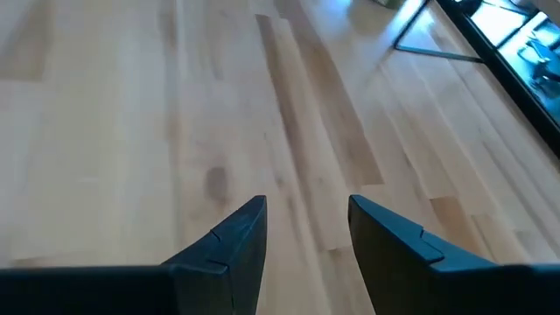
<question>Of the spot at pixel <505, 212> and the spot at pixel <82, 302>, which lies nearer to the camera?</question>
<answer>the spot at pixel <82, 302></answer>
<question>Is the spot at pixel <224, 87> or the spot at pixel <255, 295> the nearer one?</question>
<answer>the spot at pixel <255, 295></answer>
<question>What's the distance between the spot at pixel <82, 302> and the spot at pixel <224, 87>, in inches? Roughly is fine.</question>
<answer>9 in</answer>
